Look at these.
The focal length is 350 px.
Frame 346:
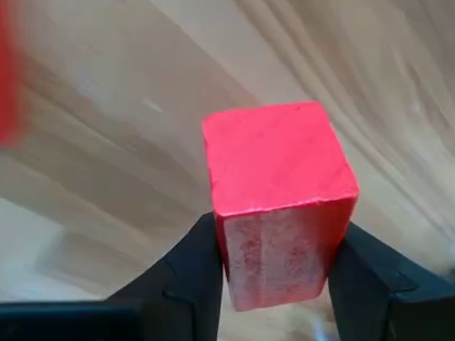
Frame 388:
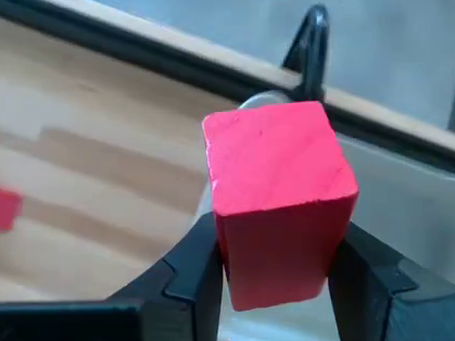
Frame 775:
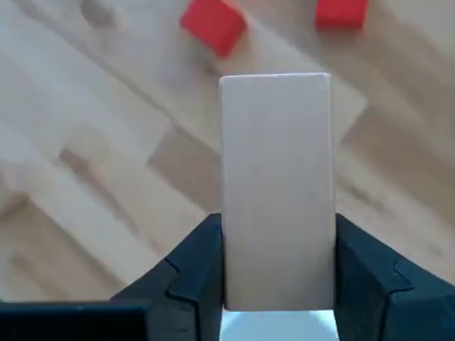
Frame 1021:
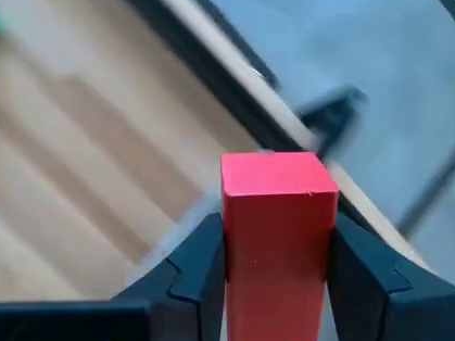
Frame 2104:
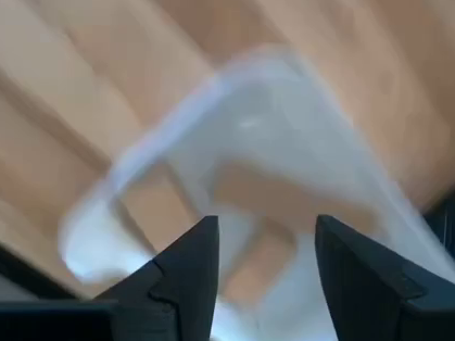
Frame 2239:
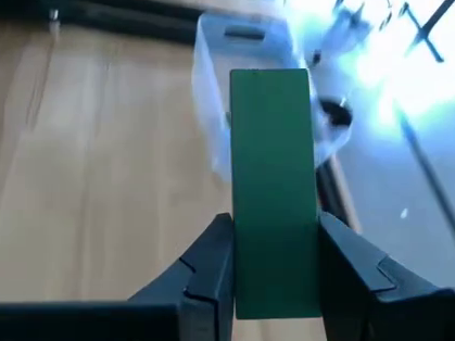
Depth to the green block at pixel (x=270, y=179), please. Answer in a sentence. Measured from the camera, the green block at pixel (x=270, y=179) is 9.6 centimetres away.
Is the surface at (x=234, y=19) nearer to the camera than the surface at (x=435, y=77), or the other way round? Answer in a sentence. Between the surface at (x=234, y=19) and the surface at (x=435, y=77), the nearer to the camera turns out to be the surface at (x=234, y=19).
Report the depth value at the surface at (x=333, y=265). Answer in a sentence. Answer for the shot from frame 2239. The estimated depth of the surface at (x=333, y=265) from the camera is 7.4 centimetres.
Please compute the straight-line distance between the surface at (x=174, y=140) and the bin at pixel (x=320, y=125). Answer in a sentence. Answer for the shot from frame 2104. Measured in 3D, the distance from the surface at (x=174, y=140) to the bin at pixel (x=320, y=125) is 10.0 centimetres.
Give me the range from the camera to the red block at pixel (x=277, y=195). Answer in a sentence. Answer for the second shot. The red block at pixel (x=277, y=195) has a depth from the camera of 7.1 centimetres.
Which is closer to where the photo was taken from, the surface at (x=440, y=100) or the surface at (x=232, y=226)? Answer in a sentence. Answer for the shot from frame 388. Of the surface at (x=440, y=100) and the surface at (x=232, y=226), the shallower in depth is the surface at (x=232, y=226).
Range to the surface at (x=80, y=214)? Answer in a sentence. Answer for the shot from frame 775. From the lens, the surface at (x=80, y=214) is about 28.7 centimetres away.
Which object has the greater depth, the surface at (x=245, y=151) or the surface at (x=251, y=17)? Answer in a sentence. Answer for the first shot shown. Between the surface at (x=245, y=151) and the surface at (x=251, y=17), the greater distance from the camera belongs to the surface at (x=251, y=17).
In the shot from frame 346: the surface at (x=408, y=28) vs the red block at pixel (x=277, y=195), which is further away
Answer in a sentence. Comparing the red block at pixel (x=277, y=195) and the surface at (x=408, y=28), the more distant object is the surface at (x=408, y=28).
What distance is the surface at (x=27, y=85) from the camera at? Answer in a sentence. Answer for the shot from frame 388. Looking through the camera, the surface at (x=27, y=85) is about 28.4 centimetres away.
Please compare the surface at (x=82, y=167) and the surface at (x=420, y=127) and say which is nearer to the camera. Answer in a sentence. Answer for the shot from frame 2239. Between the surface at (x=82, y=167) and the surface at (x=420, y=127), the one more in the foreground is the surface at (x=82, y=167).
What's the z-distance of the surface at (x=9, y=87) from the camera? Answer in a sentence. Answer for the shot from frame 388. The surface at (x=9, y=87) is at a depth of 28.2 centimetres.
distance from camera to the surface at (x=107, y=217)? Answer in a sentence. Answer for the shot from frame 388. The surface at (x=107, y=217) sits 27.0 centimetres from the camera.
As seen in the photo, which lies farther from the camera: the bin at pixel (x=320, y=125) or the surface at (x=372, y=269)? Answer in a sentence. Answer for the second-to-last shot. Ranking the bin at pixel (x=320, y=125) and the surface at (x=372, y=269) by depth, the farther comes out as the bin at pixel (x=320, y=125).
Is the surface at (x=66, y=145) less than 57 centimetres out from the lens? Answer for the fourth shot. yes
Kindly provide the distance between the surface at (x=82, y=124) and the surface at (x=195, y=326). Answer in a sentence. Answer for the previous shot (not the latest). Taking depth into account, the surface at (x=82, y=124) and the surface at (x=195, y=326) are 18.1 centimetres apart.
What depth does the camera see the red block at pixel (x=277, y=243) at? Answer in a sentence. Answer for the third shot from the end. The distance from the camera to the red block at pixel (x=277, y=243) is 8.9 centimetres.
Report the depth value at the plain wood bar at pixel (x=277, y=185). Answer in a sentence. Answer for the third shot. From the lens, the plain wood bar at pixel (x=277, y=185) is about 9.0 centimetres away.
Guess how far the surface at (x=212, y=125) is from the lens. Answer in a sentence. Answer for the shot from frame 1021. The photo places the surface at (x=212, y=125) at a depth of 30.6 centimetres.
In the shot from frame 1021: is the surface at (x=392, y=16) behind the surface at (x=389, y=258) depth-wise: yes
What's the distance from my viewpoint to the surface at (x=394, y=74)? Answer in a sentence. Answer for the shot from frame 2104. Judging by eye, the surface at (x=394, y=74) is 23.7 centimetres from the camera.
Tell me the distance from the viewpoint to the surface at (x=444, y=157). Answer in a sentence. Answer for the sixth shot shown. From the lens, the surface at (x=444, y=157) is about 201.4 centimetres away.
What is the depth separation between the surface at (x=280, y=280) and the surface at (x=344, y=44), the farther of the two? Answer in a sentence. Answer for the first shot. Seen from the camera, the surface at (x=344, y=44) lies further off than the surface at (x=280, y=280) by about 2.2 centimetres.
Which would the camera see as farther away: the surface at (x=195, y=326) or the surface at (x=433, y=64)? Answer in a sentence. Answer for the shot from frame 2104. Out of the surface at (x=195, y=326) and the surface at (x=433, y=64), the one further from the camera is the surface at (x=433, y=64).
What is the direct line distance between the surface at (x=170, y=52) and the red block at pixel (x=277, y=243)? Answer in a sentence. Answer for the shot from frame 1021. distance from the surface at (x=170, y=52) to the red block at pixel (x=277, y=243) is roughly 25.1 centimetres
